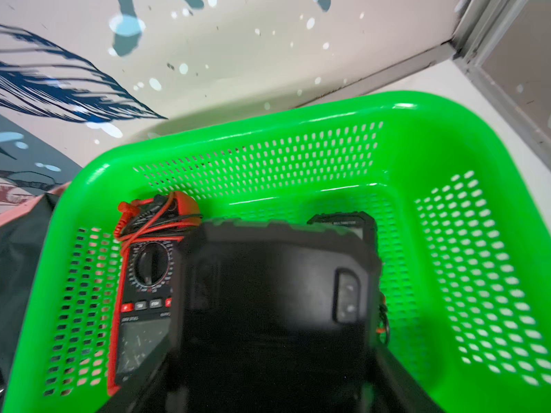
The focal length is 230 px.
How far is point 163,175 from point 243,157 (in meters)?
0.088

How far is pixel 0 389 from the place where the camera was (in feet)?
0.839

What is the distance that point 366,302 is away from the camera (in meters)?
0.067

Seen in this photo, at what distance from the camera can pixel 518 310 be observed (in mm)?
155

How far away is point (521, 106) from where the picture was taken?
325 mm

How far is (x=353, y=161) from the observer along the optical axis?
0.794 feet

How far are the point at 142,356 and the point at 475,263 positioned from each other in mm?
280

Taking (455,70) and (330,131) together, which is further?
(455,70)

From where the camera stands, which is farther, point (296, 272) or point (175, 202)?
point (175, 202)

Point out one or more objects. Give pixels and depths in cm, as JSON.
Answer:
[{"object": "black multimeter", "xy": [274, 286], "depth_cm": 6.7}]

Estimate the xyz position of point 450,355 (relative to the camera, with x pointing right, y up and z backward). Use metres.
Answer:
(0.149, -0.118, -0.204)

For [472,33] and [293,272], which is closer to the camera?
[293,272]

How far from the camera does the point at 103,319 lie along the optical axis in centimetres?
22.0

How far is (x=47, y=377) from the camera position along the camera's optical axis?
0.176 meters

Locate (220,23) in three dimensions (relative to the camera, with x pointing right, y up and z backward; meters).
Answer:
(-0.061, 0.189, -0.253)

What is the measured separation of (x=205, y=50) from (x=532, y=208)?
1.050 feet

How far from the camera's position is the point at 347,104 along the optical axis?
0.651 ft

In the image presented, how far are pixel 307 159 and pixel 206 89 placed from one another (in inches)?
6.68
